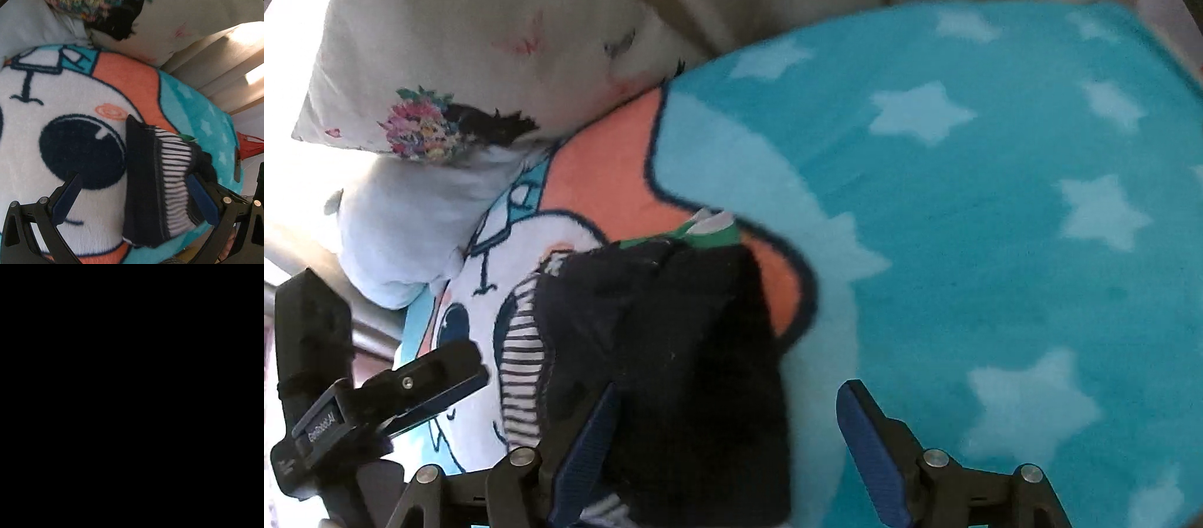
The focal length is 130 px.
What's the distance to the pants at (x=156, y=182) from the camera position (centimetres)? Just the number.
11.0
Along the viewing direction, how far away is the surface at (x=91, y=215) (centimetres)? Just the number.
11.2
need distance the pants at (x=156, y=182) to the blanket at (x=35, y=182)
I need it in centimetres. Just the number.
12.9
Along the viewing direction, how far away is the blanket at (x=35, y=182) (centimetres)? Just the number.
9.5
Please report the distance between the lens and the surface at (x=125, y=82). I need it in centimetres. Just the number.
19.7
